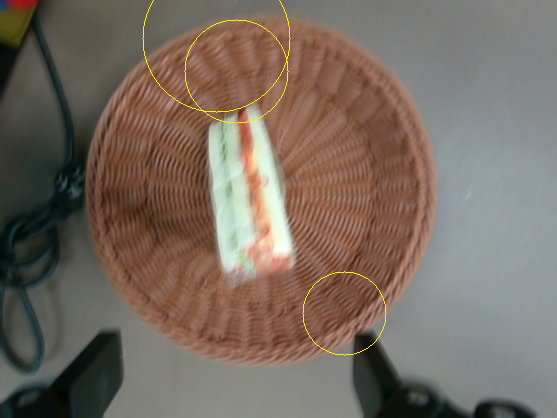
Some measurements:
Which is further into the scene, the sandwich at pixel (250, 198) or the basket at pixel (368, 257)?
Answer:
basket
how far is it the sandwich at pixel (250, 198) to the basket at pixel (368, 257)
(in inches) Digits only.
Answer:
5.7
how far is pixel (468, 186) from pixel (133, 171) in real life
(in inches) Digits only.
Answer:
12.5
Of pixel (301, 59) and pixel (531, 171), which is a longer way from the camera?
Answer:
pixel (531, 171)
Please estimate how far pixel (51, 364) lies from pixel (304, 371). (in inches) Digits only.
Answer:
10.6
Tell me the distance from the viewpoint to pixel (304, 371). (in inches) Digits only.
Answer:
16.2
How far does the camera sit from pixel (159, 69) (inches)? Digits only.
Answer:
12.4
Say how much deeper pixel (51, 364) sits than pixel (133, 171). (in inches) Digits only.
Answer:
2.1
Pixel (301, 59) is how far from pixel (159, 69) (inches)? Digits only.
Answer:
4.6
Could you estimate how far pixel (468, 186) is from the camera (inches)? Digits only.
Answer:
15.2
